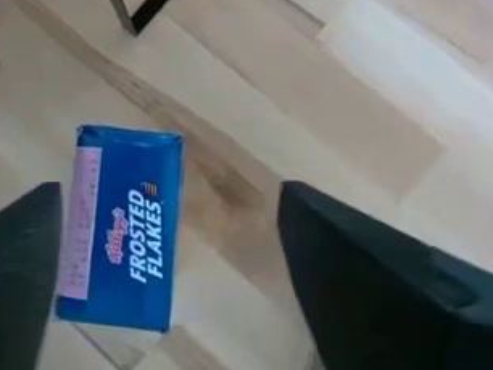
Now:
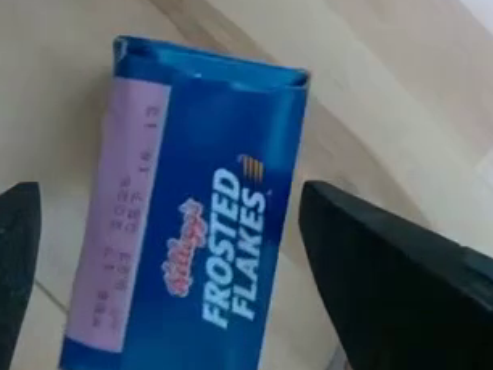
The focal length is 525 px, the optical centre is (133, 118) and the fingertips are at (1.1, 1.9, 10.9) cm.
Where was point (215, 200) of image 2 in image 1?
[130, 207]
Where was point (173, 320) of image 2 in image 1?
[114, 279]
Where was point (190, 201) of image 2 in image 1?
[117, 208]
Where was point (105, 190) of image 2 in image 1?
[73, 207]
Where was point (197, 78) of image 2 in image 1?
[116, 142]
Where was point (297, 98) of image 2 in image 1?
[177, 148]
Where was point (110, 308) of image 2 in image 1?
[79, 273]
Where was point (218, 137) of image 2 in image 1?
[131, 173]
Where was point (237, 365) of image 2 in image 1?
[156, 308]
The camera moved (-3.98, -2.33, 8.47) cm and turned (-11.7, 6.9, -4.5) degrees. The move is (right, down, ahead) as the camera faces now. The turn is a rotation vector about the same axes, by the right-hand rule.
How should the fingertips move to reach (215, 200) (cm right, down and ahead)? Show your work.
In image 1: (130, 207)
Lens distortion: small
Without the rotation = (130, 207) rotated by (11.7, -6.9, 4.5) degrees = (64, 96)
Disparity in x = 64 - 215 = -151 px
Pixels from centre = 64 - 133 = -69 px
Depth = (focal length · move right - pixels from centre · move ahead) / disparity = (525 · (-3.98) - (-69) · 8.47) / (-151) = (-2089.5 - (-584.43)) / (-151) = -1505.07 / (-151) = 10.0 cm
Right of the camera = (x - centre x) · depth / focal length = (215 - 133) · 10.0 / 525 = 1.6 cm
Down from the camera = (y - centre y) · depth / focal length = (200 - 118) · 10.0 / 525 = 1.6 cm
From the fingertips = (right, down, depth) - fingertips = (1.6, 1.6, 10.0) - (1.1, 1.9, 10.9) = (0.5, -0.3, -0.9) cm
Would the fingertips close on that exact spot? yes
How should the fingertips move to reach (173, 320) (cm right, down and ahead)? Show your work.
In image 1: (114, 279)
Lens distortion: small
Without the rotation = (114, 279) rotated by (11.7, -6.9, 4.5) degrees = (44, 164)
Disparity in y = 164 - 320 = -156 px
Pixels from centre = 164 - 118 = 46 px
Depth = (focal length · move down - pixels from centre · move ahead) / disparity = (525 · (-2.33) - 46 · 8.47) / (-156) = (-1223.25 - 389.62) / (-156) = -1612.87 / (-156) = 10.3 cm
Right of the camera = (x - centre x) · depth / focal length = (173 - 133) · 10.3 / 525 = 0.8 cm
Down from the camera = (y - centre y) · depth / focal length = (320 - 118) · 10.3 / 525 = 4.0 cm
From the fingertips = (right, down, depth) - fingertips = (0.8, 4.0, 10.3) - (1.1, 1.9, 10.9) = (-0.3, 2.1, -0.6) cm
Would the fingertips close on that exact spot? no
